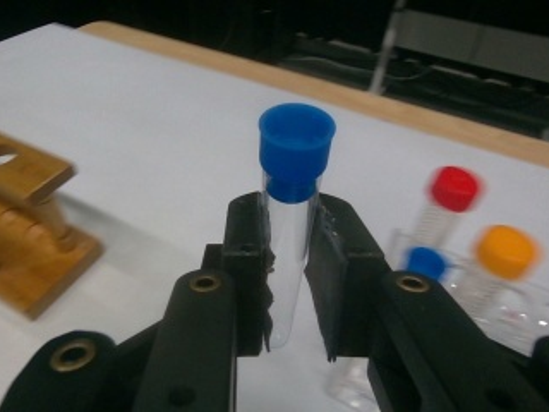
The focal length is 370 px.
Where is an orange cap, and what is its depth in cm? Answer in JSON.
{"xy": [505, 251], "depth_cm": 14.4}
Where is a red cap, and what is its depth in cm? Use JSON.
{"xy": [452, 187], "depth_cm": 16.2}
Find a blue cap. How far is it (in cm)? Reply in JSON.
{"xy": [424, 261], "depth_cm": 14.4}
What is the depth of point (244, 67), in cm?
56.5
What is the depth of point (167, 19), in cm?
153.7
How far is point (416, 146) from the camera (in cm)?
40.6
